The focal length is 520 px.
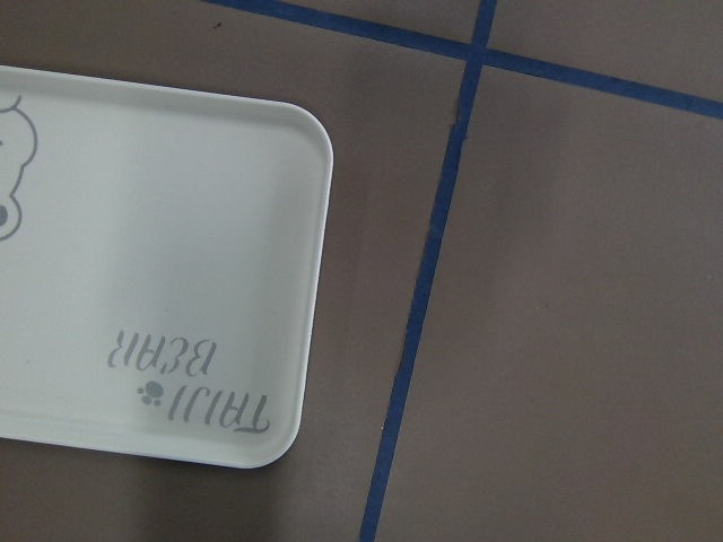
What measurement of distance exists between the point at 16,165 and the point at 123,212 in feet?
0.235

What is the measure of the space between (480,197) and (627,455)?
0.193 meters

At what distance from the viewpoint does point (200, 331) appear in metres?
0.327

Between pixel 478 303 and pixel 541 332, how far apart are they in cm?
4.5

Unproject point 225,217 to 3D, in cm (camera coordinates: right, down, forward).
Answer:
(-8.5, -3.2, 32.4)

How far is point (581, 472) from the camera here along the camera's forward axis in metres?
0.337

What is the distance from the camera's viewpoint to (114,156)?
0.321 m

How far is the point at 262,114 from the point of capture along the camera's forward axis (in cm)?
31.9

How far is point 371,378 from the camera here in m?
0.331

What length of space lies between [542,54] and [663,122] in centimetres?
8.8

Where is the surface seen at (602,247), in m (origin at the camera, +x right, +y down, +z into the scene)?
(0.152, -0.014, 0.331)

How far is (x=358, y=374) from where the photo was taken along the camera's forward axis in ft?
1.086

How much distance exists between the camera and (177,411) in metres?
0.329

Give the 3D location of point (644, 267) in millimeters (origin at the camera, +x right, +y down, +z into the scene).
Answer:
(179, -1, 332)

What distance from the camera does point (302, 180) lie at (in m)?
0.323

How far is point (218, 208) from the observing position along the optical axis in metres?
0.324

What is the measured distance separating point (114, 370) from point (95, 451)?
53 mm

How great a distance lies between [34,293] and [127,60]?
155mm
